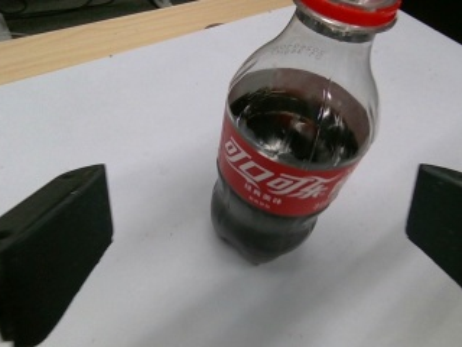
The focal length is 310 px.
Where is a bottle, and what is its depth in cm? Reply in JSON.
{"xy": [301, 117], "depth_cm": 11.4}
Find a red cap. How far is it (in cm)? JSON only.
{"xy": [368, 13], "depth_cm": 10.0}
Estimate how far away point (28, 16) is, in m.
1.39
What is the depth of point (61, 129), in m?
0.23
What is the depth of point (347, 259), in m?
0.20
